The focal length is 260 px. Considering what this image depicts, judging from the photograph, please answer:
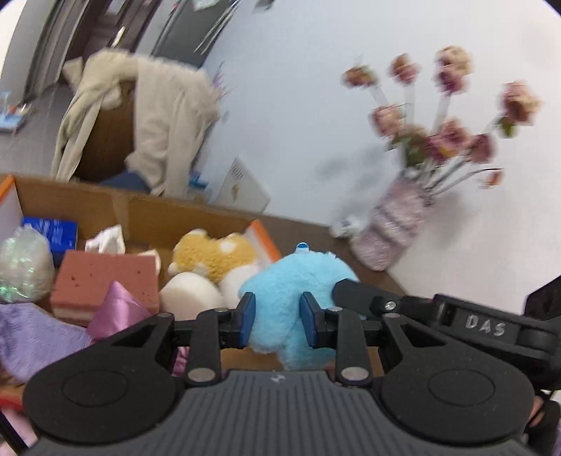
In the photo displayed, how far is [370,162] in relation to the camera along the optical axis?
0.76m

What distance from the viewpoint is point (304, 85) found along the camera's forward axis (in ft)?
3.35

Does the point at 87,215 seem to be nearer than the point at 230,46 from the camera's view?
Yes

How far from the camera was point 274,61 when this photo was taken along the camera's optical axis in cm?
122.5

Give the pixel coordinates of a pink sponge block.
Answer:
(105, 280)

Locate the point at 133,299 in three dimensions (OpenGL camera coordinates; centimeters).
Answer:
(-10.1, -4.5, -15.7)

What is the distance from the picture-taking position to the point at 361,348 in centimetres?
7.3

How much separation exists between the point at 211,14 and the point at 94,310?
2.84 meters

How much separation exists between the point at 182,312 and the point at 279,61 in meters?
1.40

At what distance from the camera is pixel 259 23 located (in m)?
1.44

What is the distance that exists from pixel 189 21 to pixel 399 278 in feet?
9.06

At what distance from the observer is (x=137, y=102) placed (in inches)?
26.55

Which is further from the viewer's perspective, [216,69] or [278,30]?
[216,69]

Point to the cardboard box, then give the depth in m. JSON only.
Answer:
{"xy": [147, 218], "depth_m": 0.282}

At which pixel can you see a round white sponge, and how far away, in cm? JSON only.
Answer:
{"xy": [191, 294], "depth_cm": 21.8}

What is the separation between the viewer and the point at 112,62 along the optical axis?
56.3 cm

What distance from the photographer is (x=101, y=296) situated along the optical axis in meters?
0.18

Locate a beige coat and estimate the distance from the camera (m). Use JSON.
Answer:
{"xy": [140, 122], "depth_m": 0.707}

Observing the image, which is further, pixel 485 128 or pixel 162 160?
pixel 162 160

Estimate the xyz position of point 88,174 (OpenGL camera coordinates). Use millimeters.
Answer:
(-639, 198, -690)

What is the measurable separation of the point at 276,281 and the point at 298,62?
1256mm

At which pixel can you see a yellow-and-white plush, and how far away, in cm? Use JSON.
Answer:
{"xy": [214, 253], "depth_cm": 28.8}
